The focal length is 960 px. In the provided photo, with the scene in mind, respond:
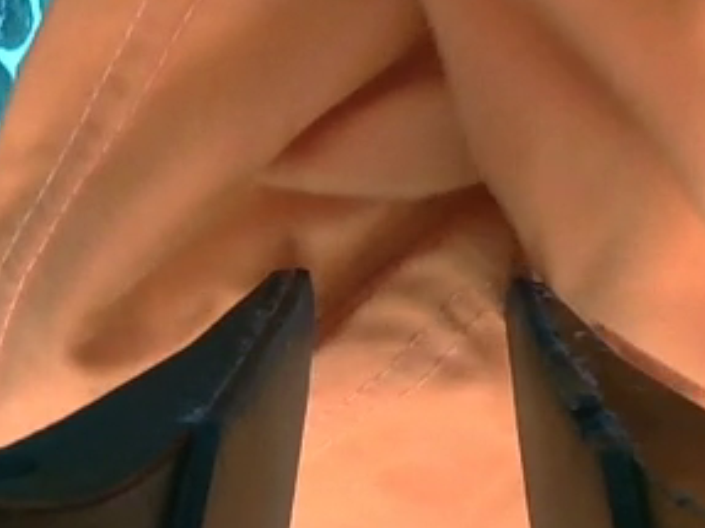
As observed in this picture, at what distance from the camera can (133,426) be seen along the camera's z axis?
90 mm

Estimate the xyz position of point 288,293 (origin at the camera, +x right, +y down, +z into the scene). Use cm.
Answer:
(-0.9, 0.4, 13.7)

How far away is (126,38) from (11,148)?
27 millimetres

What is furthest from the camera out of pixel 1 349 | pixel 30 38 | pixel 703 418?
pixel 1 349

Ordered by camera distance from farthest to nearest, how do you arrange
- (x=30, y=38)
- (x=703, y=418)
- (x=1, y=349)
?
(x=1, y=349) > (x=30, y=38) > (x=703, y=418)

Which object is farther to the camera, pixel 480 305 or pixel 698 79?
pixel 480 305

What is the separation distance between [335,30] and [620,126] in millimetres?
40

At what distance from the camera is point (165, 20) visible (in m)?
0.131

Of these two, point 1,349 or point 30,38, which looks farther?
point 1,349

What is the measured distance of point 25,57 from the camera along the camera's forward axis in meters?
0.139

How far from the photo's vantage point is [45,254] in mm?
150

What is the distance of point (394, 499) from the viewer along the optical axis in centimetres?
16.8

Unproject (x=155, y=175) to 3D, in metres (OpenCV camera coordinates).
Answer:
(-0.028, -0.013, 0.140)

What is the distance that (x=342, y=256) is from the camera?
0.146 metres

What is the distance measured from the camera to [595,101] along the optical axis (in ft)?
0.378

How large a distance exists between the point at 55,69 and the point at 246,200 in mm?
33

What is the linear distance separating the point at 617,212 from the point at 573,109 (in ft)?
0.049

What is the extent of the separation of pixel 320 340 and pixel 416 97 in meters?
0.043

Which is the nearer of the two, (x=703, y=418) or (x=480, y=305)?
(x=703, y=418)

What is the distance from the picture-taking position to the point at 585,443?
0.286ft

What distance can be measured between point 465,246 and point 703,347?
0.036m

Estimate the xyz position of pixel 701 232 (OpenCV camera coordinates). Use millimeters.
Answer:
(45, -4, 120)

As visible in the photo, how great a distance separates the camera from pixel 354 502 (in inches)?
6.69
